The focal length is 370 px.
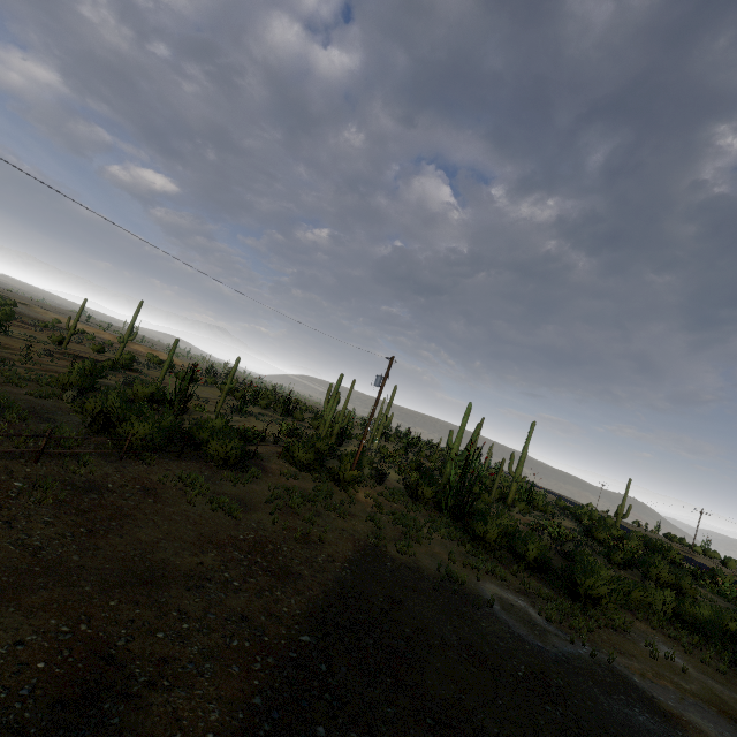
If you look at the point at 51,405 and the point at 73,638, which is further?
the point at 51,405

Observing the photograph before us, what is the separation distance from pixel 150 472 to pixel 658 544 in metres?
54.7

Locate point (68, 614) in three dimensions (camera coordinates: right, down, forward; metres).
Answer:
(-4.44, 3.64, 5.46)

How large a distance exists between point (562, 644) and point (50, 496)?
14.7m

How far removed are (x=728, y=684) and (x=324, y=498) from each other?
640 inches

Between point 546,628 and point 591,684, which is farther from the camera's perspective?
point 546,628

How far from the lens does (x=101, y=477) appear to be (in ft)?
34.9

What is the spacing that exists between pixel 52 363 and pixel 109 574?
35.6 meters

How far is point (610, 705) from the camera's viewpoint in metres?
8.77

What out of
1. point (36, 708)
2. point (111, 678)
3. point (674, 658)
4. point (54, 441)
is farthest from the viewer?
point (674, 658)

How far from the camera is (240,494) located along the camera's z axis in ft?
44.8

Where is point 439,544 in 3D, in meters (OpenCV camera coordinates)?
(3.31, 8.21, 17.23)

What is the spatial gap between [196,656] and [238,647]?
0.74 meters

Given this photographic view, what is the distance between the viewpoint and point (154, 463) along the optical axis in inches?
505

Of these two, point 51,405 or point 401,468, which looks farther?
point 401,468

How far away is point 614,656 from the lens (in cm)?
1177

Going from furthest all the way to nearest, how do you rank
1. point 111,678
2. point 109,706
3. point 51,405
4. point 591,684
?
point 51,405, point 591,684, point 111,678, point 109,706

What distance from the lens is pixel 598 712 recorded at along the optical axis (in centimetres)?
825

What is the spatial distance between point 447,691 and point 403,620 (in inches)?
86.8

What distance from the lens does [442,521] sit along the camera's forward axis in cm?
2130

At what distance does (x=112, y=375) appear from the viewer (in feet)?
118

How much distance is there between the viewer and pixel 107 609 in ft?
19.1

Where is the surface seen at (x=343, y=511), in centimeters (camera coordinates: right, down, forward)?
(-106, 612, 1572)
